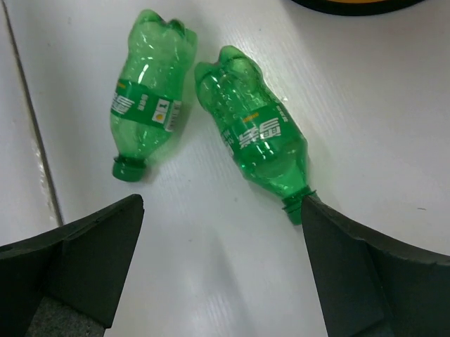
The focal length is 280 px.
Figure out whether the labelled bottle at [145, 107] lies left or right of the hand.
left
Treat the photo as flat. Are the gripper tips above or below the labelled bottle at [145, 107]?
below
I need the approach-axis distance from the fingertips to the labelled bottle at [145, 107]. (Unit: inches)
4.6in
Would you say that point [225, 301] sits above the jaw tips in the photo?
no
